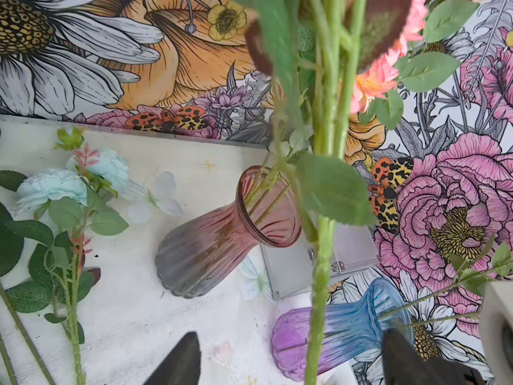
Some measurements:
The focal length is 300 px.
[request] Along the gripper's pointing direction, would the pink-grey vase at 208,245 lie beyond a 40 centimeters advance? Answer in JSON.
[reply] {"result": false}
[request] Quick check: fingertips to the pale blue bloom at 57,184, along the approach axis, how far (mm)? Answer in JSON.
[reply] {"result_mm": 244}
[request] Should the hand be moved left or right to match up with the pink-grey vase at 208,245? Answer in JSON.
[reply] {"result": "left"}
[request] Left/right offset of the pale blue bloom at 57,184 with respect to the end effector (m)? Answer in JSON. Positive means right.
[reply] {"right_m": -0.274}
